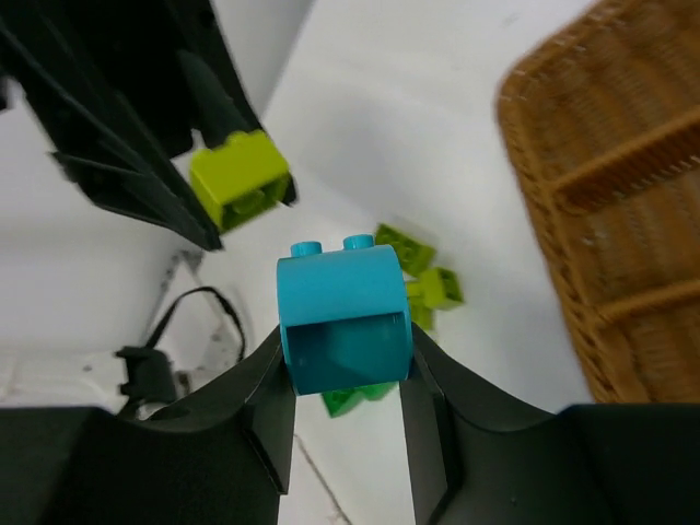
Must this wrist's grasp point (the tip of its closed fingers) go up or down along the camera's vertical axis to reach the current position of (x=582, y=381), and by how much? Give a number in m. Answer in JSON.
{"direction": "down", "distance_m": 0.057}

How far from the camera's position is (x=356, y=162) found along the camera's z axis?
1.631 ft

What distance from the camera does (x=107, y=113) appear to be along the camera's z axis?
15.5cm

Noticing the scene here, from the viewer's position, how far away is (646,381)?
0.263m

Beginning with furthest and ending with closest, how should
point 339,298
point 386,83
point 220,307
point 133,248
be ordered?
1. point 133,248
2. point 220,307
3. point 386,83
4. point 339,298

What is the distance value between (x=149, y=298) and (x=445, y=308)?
0.674 metres

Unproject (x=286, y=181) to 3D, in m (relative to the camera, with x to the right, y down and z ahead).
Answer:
(-0.029, -0.035, 0.172)

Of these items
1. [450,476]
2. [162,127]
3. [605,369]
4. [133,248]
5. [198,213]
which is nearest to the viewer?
[450,476]

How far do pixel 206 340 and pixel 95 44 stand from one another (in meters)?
0.524

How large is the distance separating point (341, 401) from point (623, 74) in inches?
14.16

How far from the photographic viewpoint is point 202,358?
0.642 meters

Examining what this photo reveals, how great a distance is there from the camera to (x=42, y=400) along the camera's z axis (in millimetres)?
396

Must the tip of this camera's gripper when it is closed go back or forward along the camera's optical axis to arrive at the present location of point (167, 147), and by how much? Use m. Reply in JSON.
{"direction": "forward", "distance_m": 0.070}

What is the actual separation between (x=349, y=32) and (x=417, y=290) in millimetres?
369

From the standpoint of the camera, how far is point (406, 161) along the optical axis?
444mm

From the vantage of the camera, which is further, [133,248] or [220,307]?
[133,248]

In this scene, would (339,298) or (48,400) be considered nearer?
(339,298)

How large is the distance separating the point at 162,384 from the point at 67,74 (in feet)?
1.290

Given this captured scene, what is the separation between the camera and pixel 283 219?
0.579 m

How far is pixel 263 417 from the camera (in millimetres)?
81

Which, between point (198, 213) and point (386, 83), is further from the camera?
point (386, 83)

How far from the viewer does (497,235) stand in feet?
1.181

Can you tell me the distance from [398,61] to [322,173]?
156 millimetres

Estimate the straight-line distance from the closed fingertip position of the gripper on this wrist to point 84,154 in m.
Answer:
0.135

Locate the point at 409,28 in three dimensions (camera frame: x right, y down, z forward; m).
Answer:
(0.057, -0.265, 0.473)

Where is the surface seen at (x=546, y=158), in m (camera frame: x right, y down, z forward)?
(0.142, -0.083, 0.323)

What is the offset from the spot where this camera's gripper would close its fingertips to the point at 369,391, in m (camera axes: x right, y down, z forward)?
(0.013, 0.094, 0.255)
